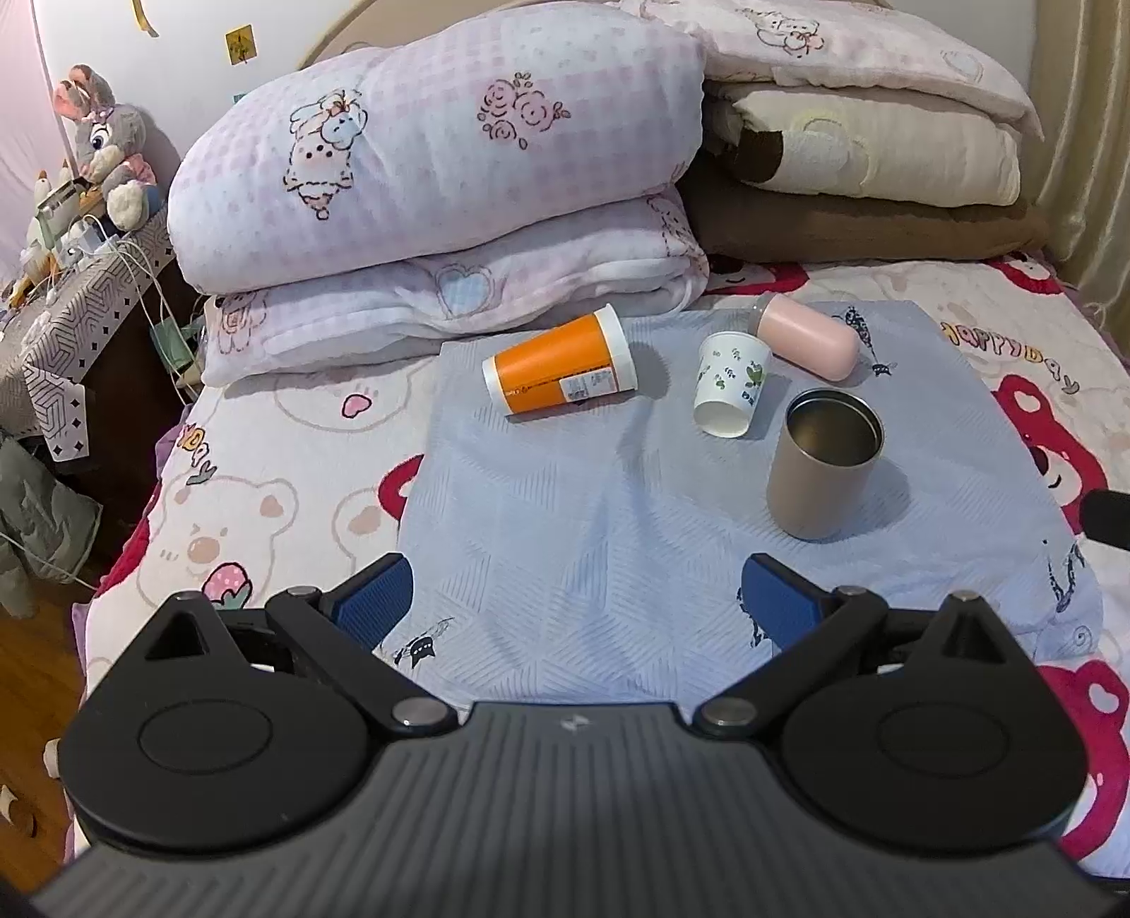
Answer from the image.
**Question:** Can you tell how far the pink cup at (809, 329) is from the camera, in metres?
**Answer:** ~0.475 metres

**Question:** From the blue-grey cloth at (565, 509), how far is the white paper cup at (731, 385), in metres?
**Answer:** ~0.177 metres

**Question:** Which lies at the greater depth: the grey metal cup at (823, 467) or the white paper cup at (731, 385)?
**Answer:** the white paper cup

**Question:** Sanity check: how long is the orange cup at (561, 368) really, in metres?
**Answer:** ~0.133 metres

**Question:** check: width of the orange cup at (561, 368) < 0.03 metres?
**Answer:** no

